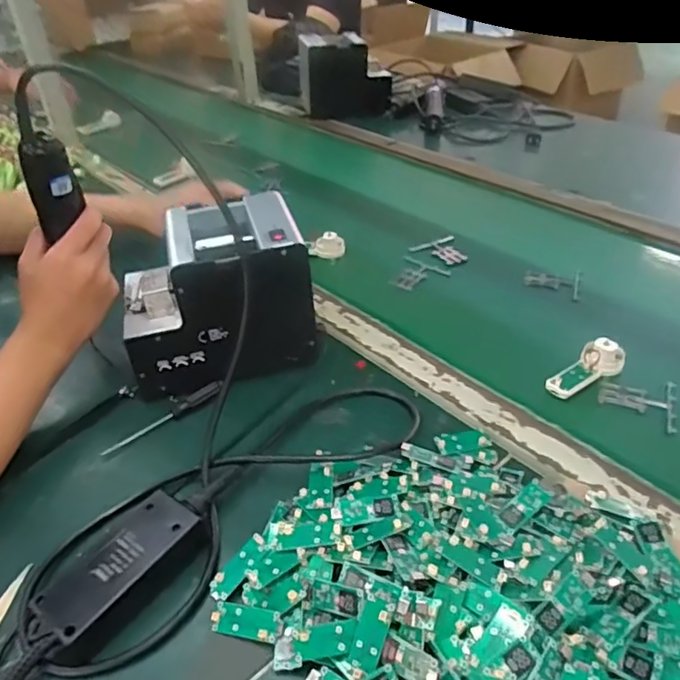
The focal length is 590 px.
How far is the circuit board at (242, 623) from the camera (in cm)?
39.9
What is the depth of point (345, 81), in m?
1.183
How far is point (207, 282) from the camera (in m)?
0.525
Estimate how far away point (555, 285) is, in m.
0.729
